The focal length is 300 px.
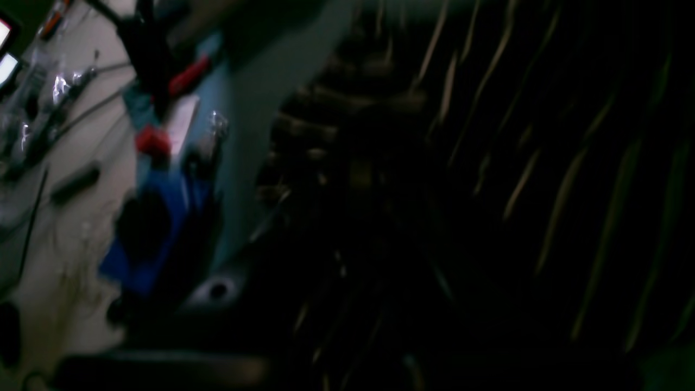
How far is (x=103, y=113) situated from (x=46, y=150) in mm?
178

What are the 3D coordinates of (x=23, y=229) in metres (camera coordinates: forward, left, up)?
(0.510, 0.583, -0.055)

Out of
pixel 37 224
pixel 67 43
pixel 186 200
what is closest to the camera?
pixel 186 200

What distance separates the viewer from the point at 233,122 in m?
0.37

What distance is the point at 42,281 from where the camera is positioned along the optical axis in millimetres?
427

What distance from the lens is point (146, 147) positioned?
0.40m

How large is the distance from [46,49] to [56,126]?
1.544ft

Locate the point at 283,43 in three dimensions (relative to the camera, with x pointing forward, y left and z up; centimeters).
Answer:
(38.4, 9.1, 20.2)

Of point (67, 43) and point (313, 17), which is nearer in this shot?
point (313, 17)

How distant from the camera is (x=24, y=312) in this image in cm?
41.8

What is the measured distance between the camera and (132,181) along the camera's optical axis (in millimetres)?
419

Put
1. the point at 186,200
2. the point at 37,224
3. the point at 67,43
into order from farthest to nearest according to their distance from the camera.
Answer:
the point at 67,43, the point at 37,224, the point at 186,200

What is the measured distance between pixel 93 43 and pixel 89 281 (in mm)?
651

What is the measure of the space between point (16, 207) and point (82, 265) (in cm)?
33.2

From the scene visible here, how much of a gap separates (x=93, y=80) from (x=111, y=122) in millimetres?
198

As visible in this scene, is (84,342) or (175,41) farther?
(175,41)

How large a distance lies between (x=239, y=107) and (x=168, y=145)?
126 mm

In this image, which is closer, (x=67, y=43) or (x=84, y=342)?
(x=84, y=342)

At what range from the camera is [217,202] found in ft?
1.10

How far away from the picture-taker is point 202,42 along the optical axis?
481 mm

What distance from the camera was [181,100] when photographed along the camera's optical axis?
1.445 ft

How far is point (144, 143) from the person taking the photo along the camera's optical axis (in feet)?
1.29

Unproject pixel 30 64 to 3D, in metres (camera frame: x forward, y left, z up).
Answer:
(0.797, 0.897, 0.372)
